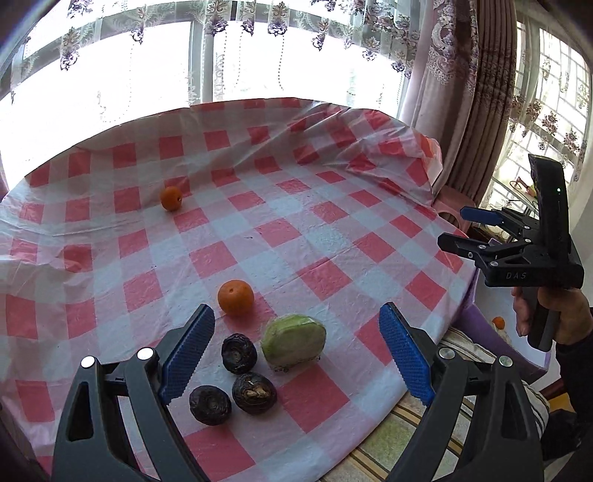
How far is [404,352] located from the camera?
3.13 inches

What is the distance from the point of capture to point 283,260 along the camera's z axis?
319 mm

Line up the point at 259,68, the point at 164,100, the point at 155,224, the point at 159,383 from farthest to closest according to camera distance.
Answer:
the point at 259,68, the point at 164,100, the point at 155,224, the point at 159,383

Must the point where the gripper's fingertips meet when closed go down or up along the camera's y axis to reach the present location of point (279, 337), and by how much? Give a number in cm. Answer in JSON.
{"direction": "down", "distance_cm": 4.3}

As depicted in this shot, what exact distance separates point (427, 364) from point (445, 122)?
1.266 metres

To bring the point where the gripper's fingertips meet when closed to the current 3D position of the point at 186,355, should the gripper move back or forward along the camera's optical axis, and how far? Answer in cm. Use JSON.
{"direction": "back", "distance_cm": 5.3}

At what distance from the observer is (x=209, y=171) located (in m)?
0.464

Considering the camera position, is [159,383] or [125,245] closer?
[159,383]

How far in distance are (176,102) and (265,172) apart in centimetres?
36.0

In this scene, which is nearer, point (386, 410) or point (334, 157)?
point (386, 410)

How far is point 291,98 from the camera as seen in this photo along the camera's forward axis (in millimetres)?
561

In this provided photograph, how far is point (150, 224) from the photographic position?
1.145 ft

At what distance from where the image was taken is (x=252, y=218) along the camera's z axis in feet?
1.262

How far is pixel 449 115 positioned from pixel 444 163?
27.5cm

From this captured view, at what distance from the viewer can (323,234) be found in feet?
1.214

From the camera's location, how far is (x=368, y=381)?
20.3 cm

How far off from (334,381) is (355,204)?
34.1cm

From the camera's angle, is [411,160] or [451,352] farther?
[411,160]

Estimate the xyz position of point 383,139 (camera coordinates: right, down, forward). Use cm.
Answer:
(20.3, -25.4, 47.3)

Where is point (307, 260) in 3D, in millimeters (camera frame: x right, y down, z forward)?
(13, 20, 323)

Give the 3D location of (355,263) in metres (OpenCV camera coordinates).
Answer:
(0.084, 0.025, 0.327)

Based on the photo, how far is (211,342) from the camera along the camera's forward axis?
220 millimetres

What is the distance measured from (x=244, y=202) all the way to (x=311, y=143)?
28.1 centimetres

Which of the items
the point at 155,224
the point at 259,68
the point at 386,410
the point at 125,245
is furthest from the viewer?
the point at 259,68

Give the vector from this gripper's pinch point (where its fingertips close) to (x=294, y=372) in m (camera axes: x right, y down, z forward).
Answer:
(-0.004, 0.093, 0.077)

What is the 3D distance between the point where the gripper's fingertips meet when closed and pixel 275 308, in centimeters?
13.9

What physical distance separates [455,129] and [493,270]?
1151 millimetres
